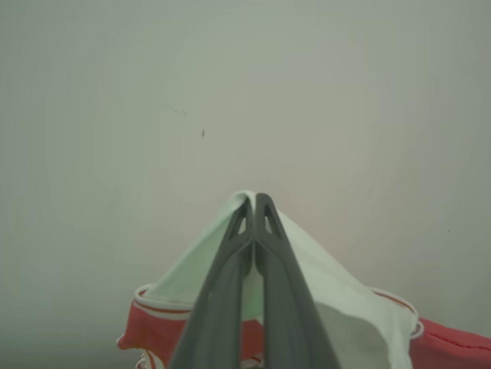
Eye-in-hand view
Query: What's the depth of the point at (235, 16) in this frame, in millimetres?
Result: 321 mm, roughly.
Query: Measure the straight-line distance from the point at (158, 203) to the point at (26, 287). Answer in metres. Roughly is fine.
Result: approx 0.20 m
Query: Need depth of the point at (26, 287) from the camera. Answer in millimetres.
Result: Its depth is about 311 mm.
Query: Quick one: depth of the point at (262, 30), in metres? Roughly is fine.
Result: Somewhere near 0.33 m.
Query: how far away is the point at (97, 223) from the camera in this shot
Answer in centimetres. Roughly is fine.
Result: The camera is 32 cm from the point at (97, 223).
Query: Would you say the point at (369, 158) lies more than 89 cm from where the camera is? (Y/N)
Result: N
